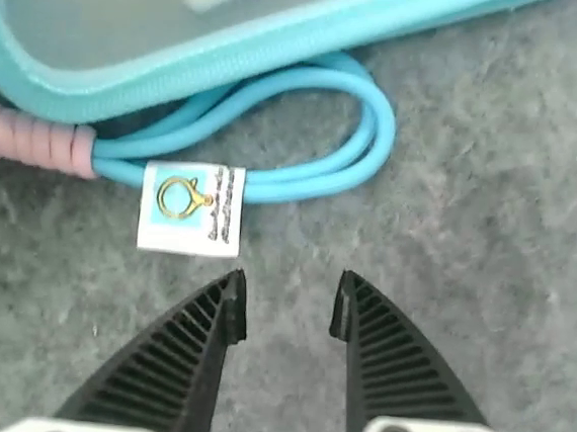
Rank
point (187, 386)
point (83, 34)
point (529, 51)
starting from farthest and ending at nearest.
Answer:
point (529, 51) > point (83, 34) > point (187, 386)

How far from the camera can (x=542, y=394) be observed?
0.17 m

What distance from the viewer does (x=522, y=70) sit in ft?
0.52

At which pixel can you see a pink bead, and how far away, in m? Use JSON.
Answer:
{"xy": [37, 144], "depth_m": 0.133}

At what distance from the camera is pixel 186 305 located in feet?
0.38

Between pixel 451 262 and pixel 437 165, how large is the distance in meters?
0.04

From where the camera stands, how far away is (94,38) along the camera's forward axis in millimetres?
139

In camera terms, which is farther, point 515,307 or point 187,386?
point 515,307

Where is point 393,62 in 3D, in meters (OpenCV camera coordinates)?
(0.035, -0.051, 0.153)

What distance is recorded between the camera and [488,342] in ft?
0.55

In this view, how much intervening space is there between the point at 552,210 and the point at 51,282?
17.4cm

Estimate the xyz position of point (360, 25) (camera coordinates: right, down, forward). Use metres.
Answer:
(0.022, -0.058, 0.140)

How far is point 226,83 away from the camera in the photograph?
136 mm

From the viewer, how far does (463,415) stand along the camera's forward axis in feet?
0.27

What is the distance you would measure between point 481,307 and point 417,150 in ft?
0.20

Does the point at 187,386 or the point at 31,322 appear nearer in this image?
the point at 187,386

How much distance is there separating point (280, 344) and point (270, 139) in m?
0.07

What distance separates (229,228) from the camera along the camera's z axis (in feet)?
0.48
